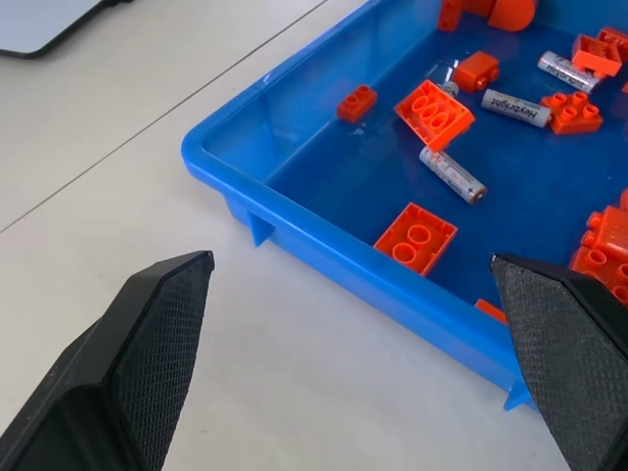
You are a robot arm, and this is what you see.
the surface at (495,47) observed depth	33 cm
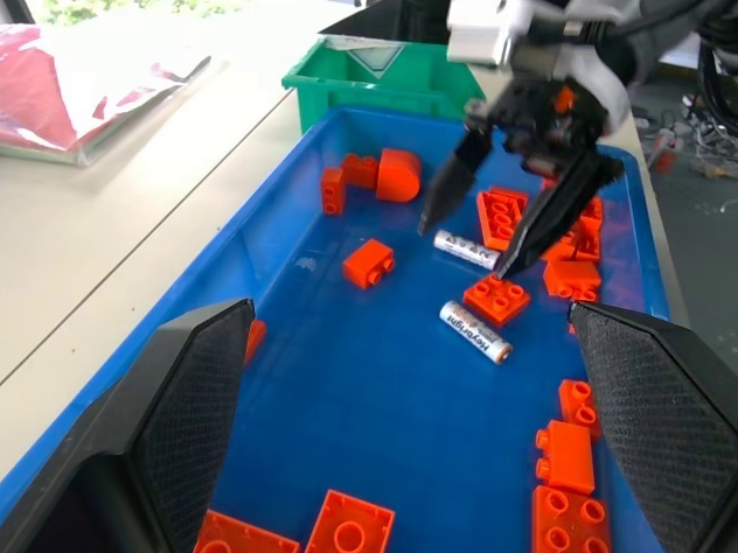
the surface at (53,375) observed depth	25 cm
